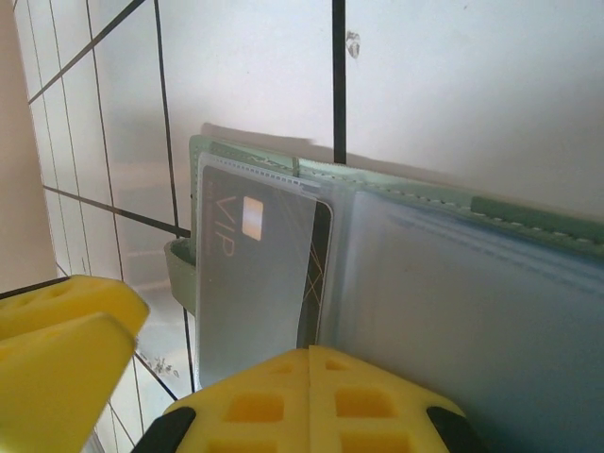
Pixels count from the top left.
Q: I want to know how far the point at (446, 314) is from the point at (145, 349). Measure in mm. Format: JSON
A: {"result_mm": 216}
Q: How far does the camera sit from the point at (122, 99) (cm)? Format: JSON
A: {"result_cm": 19.6}
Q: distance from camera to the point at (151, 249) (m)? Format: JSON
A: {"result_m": 0.198}
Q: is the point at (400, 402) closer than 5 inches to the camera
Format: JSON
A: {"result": true}
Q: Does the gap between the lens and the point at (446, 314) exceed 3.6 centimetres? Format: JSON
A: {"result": true}
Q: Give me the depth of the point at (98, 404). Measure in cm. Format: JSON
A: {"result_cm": 9.6}
